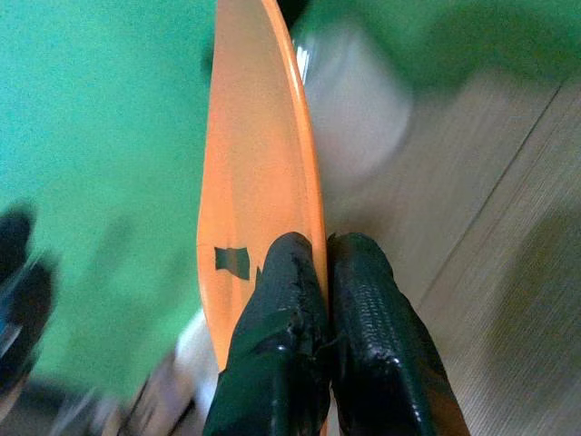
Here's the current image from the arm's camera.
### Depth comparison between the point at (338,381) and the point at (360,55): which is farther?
The point at (360,55) is the farther one.

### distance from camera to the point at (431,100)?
It's about 31.3 centimeters away.

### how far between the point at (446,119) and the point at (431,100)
Just about 3.1 centimeters.

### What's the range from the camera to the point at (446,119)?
29.1 centimeters or so.

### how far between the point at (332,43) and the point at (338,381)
~26.1 centimeters

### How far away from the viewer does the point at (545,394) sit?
Roughly 16.7 centimeters from the viewpoint.

